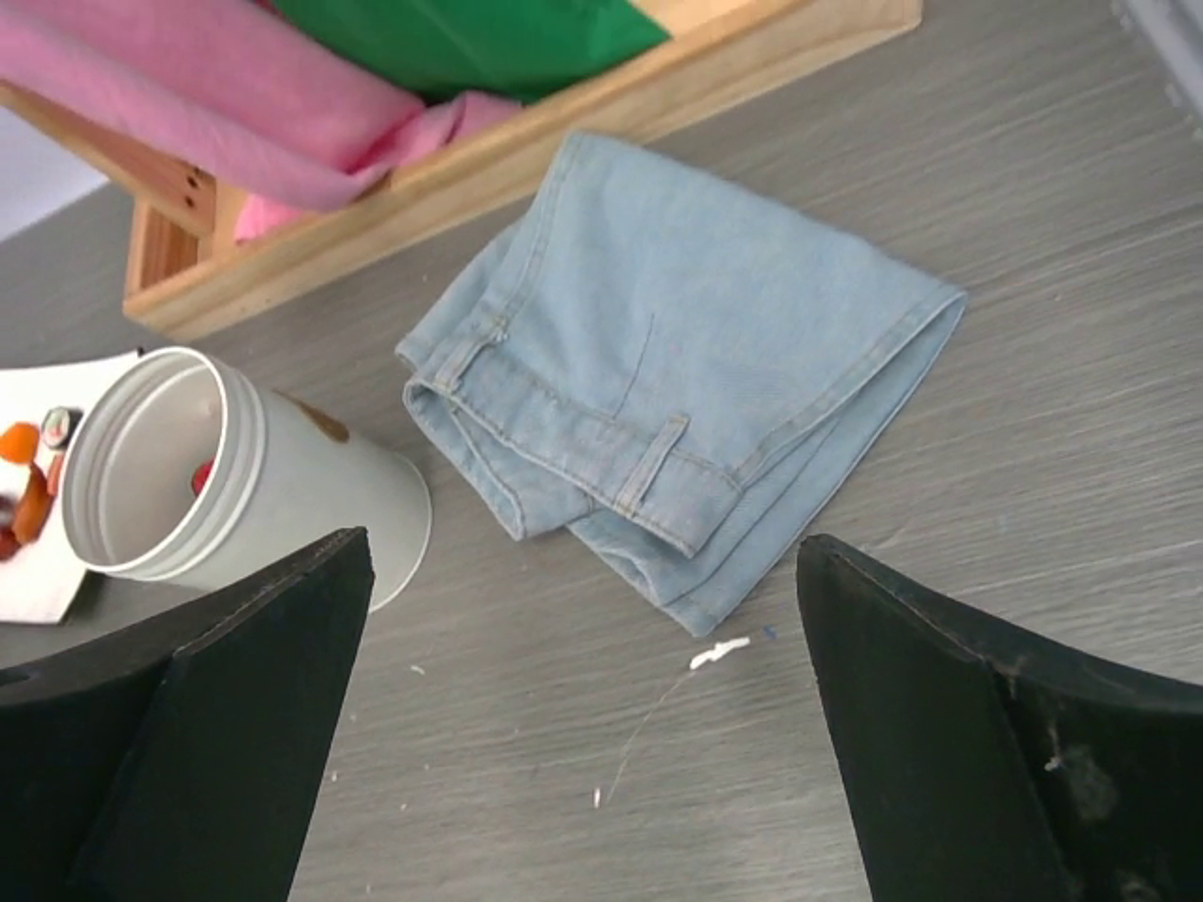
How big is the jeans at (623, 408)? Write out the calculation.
True span ≈ 22.0 cm
Edges: (524, 536), (783, 206)
Apparent span = √((783 − 524)² + (536 − 206)²) = 420 px
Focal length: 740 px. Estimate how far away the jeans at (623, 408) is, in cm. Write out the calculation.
Distance = focal length × true span / apparent span = 740 × 22.0 / 420 = 38.8 cm
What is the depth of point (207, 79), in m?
0.384
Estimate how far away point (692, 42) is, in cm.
41.2
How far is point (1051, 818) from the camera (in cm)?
6.8
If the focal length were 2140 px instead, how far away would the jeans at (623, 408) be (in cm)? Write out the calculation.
Distance = focal length × true span / apparent span = 2140 × 22.0 / 420 = 112.1 cm
